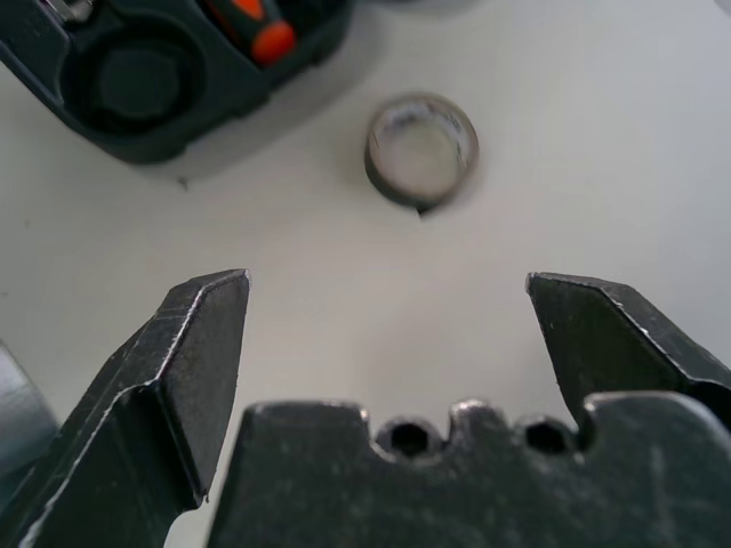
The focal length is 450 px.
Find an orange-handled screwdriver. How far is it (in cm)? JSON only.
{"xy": [252, 23], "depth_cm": 19.4}
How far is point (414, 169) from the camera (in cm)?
21.0
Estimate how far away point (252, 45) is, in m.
0.194
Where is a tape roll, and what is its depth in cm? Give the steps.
Location: (419, 109)
Edge pixels: (370, 125), (469, 175)
Size in the image = √((469 - 370)² + (175 - 125)²) = 111 px
Actual size ≈ 5.2 cm
Depth = focal length · actual size / size in the image = 450 · 5.2 / 111 = 21.1 cm
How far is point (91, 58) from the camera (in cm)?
18.7
